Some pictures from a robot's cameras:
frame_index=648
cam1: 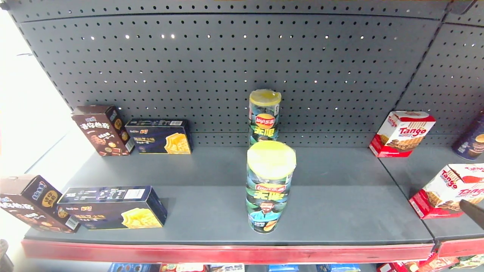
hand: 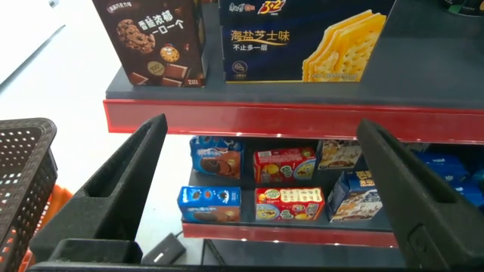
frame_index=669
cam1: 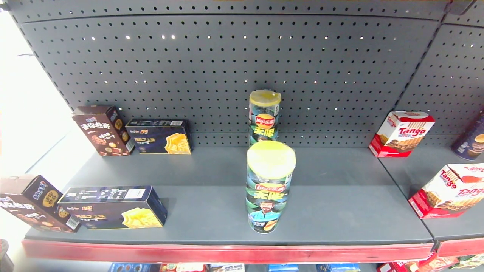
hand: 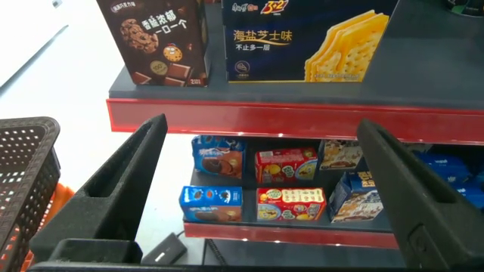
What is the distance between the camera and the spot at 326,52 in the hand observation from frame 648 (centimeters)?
roughly 25.9 cm

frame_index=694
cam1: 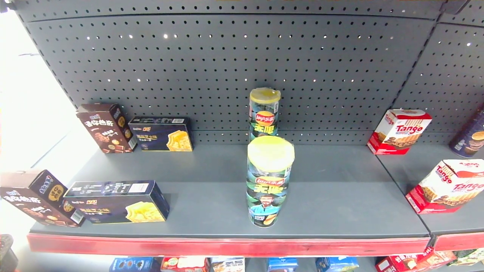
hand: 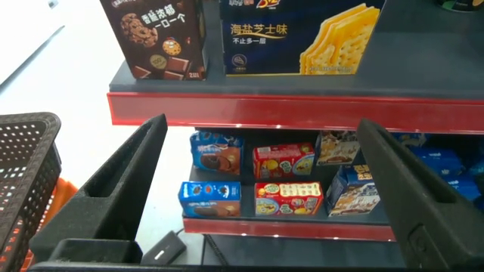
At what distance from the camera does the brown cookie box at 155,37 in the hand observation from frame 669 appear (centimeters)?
roughly 24.5 cm

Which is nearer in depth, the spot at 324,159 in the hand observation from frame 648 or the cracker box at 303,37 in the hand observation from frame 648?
the cracker box at 303,37 in the hand observation from frame 648

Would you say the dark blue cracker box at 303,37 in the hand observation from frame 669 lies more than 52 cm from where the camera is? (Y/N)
N

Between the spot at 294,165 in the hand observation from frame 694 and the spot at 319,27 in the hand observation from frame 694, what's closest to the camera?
the spot at 319,27 in the hand observation from frame 694

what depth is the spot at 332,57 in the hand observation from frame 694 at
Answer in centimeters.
roughly 28.0 cm

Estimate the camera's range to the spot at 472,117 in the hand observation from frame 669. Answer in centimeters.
roughly 26.5 cm

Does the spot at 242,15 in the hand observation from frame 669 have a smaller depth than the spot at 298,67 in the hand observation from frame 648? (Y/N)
Y

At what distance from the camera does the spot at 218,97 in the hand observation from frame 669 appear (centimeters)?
roughly 28.1 cm

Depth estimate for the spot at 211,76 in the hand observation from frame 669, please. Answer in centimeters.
roughly 29.7 cm

